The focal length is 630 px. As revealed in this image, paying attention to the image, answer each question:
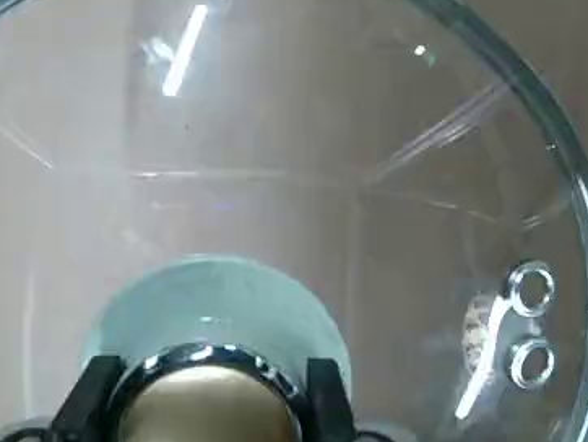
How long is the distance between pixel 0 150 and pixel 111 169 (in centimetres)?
6.3

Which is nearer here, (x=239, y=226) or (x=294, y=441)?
(x=294, y=441)

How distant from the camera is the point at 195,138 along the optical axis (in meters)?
0.370

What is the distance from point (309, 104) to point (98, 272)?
0.534ft

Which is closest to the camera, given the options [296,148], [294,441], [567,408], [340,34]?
[294,441]

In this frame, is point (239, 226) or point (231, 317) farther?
point (239, 226)

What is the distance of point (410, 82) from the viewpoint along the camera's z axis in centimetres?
36.5

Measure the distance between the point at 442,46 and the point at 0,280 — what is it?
28.2cm

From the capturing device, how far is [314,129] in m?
0.375

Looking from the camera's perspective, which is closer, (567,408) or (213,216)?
(567,408)

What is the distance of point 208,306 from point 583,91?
29.7 centimetres

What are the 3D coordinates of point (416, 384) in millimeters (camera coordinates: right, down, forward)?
(74, 99, 395)

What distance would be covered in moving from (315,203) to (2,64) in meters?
0.194

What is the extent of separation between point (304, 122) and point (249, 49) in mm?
55

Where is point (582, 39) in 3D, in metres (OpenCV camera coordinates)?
(0.160, -0.101, 0.355)

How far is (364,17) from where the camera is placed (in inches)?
13.73

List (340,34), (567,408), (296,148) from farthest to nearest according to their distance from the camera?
(296,148) → (340,34) → (567,408)

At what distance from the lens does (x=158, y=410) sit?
0.126m

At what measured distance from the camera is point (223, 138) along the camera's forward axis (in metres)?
0.373

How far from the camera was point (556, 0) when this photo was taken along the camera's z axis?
348 millimetres

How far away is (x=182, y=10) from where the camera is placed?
1.049 ft

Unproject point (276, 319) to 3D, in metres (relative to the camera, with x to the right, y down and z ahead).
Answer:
(-0.004, 0.023, 0.154)

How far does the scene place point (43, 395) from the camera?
0.375m
